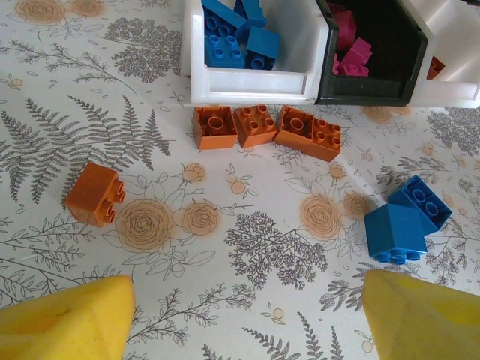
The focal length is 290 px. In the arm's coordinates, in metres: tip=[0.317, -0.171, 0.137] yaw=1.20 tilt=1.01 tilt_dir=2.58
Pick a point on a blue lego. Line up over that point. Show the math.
Blue lego: pixel (415, 195)
Going straight down, the gripper lands at: (195, 320)
Offset right in the picture: about 0.199 m
Offset up in the picture: about 0.109 m
Picture right, in the arm's axes = (cos(yaw), sin(yaw)) = (cos(1.20), sin(1.20)) = (0.362, 0.932)
Picture up, in the arm's axes = (-sin(yaw), cos(yaw)) = (-0.932, 0.362)
Move = offset right * picture right + offset up * picture up = 0.199 * (0.362, 0.932) + 0.109 * (-0.932, 0.362) = (-0.030, 0.225) m
Target = tip + move = (0.317, -0.171) + (-0.030, 0.225) = (0.287, 0.054) m
Length of the move = sqrt((-0.030)^2 + 0.225^2) = 0.227 m
Already lined up (within 0.02 m)? 0.227 >= 0.02, so no
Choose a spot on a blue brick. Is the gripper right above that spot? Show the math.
Blue brick: pixel (264, 41)
Going straight down, the gripper lands at: (195, 320)
Offset right in the picture: about 0.043 m
Offset up in the picture: about 0.251 m
Picture right, in the arm's axes = (cos(yaw), sin(yaw)) = (cos(1.20), sin(1.20)) = (0.362, 0.932)
Picture up, in the arm's axes = (-sin(yaw), cos(yaw)) = (-0.932, 0.362)
Move = offset right * picture right + offset up * picture up = 0.043 * (0.362, 0.932) + 0.251 * (-0.932, 0.362) = (-0.218, 0.131) m
Target = tip + move = (0.317, -0.171) + (-0.218, 0.131) = (0.099, -0.040) m
Length of the move = sqrt((-0.218)^2 + 0.131^2) = 0.254 m
Lined up (within 0.02 m)? 0.254 >= 0.02, so no
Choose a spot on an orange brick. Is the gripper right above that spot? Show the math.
Orange brick: pixel (97, 189)
Going straight down, the gripper lands at: (195, 320)
Offset right in the picture: about -0.072 m
Offset up in the picture: about 0.071 m
Picture right, in the arm's axes = (cos(yaw), sin(yaw)) = (cos(1.20), sin(1.20)) = (0.362, 0.932)
Picture up, in the arm's axes = (-sin(yaw), cos(yaw)) = (-0.932, 0.362)
Move = offset right * picture right + offset up * picture up = -0.072 * (0.362, 0.932) + 0.071 * (-0.932, 0.362) = (-0.092, -0.041) m
Target = tip + move = (0.317, -0.171) + (-0.092, -0.041) = (0.225, -0.212) m
Length of the move = sqrt((-0.092)^2 + (-0.041)^2) = 0.101 m
Lined up (within 0.02 m)? 0.101 >= 0.02, so no
